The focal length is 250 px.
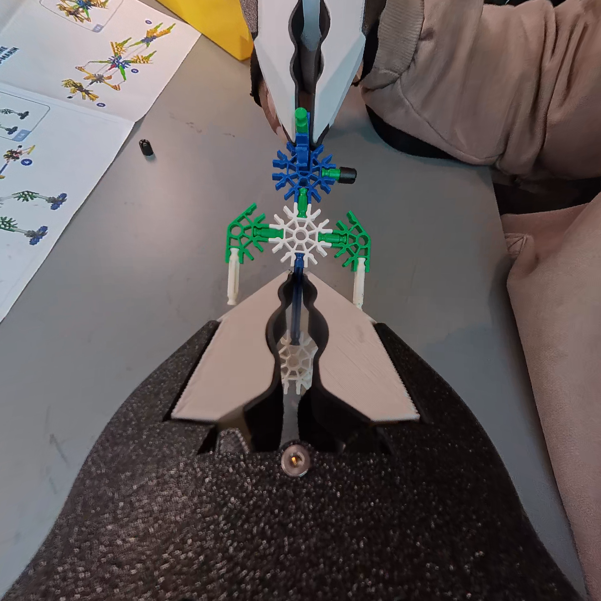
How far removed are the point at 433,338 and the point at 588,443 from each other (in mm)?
123

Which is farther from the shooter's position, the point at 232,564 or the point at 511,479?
the point at 511,479

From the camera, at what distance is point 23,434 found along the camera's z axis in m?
0.14

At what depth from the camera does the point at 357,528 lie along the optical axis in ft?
0.14

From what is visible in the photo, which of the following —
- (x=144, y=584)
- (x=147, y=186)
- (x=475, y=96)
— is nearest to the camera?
(x=144, y=584)

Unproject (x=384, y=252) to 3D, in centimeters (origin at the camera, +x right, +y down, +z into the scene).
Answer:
(7.9, -4.5, 23.9)

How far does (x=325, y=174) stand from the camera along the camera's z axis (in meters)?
0.15

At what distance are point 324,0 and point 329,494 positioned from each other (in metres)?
0.23

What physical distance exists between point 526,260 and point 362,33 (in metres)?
0.25

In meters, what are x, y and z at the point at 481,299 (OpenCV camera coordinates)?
(0.174, -0.001, 0.242)

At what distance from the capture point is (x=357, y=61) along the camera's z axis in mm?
148

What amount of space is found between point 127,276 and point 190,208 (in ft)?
0.25

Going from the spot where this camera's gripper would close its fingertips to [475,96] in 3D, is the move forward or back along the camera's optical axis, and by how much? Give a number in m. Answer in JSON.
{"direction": "forward", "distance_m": 0.118}

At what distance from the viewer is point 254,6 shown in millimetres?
149

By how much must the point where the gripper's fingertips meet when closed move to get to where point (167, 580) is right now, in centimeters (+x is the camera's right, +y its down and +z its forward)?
(-2.0, 5.7, -11.5)

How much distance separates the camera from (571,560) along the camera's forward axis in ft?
0.56

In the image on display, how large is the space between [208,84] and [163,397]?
1.098ft

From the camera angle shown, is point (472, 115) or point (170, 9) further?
point (170, 9)

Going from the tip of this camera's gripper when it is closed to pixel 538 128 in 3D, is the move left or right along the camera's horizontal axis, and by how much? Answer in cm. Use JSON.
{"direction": "right", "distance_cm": 26.7}

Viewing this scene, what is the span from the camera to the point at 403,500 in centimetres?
4.7

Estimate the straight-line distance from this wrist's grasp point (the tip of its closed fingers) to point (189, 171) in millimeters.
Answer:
159

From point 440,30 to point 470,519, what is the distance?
14.54 inches

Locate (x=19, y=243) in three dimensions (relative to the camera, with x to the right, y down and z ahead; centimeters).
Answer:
(-19.2, -3.9, 17.2)

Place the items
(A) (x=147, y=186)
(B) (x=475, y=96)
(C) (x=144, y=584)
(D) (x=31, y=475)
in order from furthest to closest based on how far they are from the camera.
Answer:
(B) (x=475, y=96)
(A) (x=147, y=186)
(D) (x=31, y=475)
(C) (x=144, y=584)

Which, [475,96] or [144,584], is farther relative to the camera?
[475,96]

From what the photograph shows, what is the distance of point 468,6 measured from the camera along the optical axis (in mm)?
236

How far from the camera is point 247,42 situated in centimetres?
28.1
